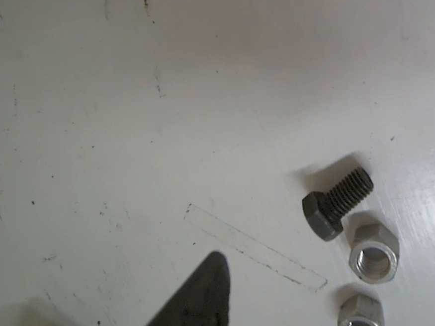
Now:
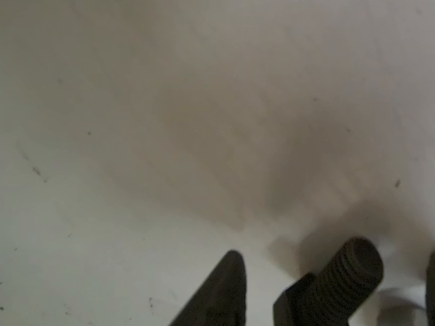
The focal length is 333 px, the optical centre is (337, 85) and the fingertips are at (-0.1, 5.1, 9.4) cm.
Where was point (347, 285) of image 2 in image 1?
[355, 186]
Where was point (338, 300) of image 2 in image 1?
[347, 194]
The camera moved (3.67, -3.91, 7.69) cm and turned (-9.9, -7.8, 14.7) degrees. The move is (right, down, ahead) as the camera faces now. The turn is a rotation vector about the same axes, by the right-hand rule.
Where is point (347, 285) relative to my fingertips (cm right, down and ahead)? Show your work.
In image 1: (355, 186)
Lens distortion: small
With the camera's turn undone = (355, 186) rotated by (9.9, 7.8, -14.7) degrees = (417, 114)
Disparity in y = 114 - 285 = -171 px
Pixels from centre = 114 - 85 = 29 px
Depth = (focal length · move down - pixels from centre · move ahead) / disparity = (333 · (-3.91) - 29 · 7.69) / (-171) = (-1302.03 - 223.01) / (-171) = -1525.04 / (-171) = 8.9 cm
Right of the camera ≈ 0.3 cm
Down from the camera ≈ 5.0 cm
From the fingertips = (right, down, depth) - fingertips = (0.3, 5.0, 8.9) - (-0.1, 5.1, 9.4) = (0.4, -0.1, -0.5) cm
Between the fingers? yes
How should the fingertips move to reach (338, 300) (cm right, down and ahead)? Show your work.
In image 1: (347, 194)
Lens distortion: small
With the camera's turn undone = (347, 194) rotated by (9.9, 7.8, -14.7) degrees = (411, 123)
Disparity in y = 123 - 300 = -177 px
Pixels from centre = 123 - 85 = 38 px
Depth = (focal length · move down - pixels from centre · move ahead) / disparity = (333 · (-3.91) - 38 · 7.69) / (-177) = (-1302.03 - 292.22) / (-177) = -1594.25 / (-177) = 9.0 cm
Right of the camera ≈ 0.0 cm
Down from the camera ≈ 5.4 cm
From the fingertips = (right, down, depth) - fingertips = (0.0, 5.4, 9.0) - (-0.1, 5.1, 9.4) = (0.1, 0.3, -0.4) cm
Between the fingers? yes
